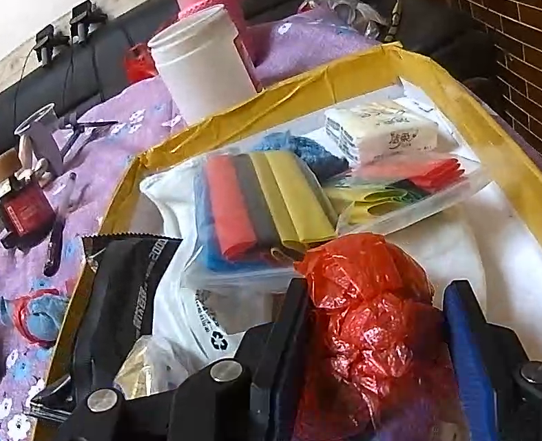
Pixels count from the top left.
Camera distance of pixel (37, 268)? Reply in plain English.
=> Somewhere near 0.358 metres.
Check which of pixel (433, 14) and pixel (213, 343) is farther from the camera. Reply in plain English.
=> Pixel (433, 14), by depth.
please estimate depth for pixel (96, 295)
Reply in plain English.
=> Looks like 0.207 metres.
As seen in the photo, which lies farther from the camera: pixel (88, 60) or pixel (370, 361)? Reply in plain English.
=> Pixel (88, 60) is deeper.
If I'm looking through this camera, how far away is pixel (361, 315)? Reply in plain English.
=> Pixel (361, 315) sits about 0.100 metres away.
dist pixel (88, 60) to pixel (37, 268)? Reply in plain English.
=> Estimated: 1.323 metres.
